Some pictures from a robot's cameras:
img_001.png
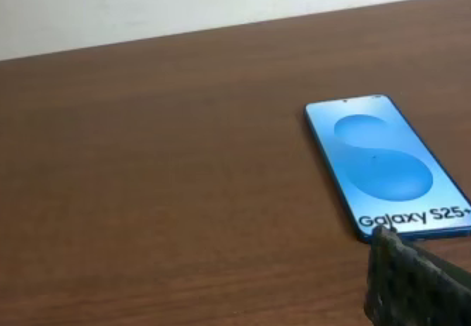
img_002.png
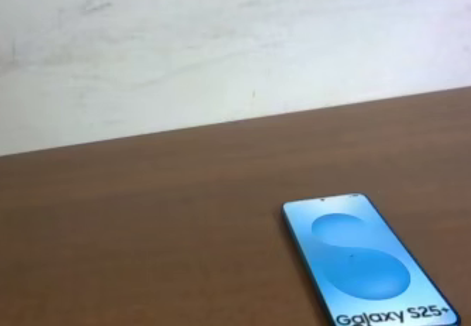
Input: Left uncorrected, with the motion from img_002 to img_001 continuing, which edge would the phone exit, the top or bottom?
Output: Top
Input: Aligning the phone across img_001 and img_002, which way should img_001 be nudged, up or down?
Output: Down
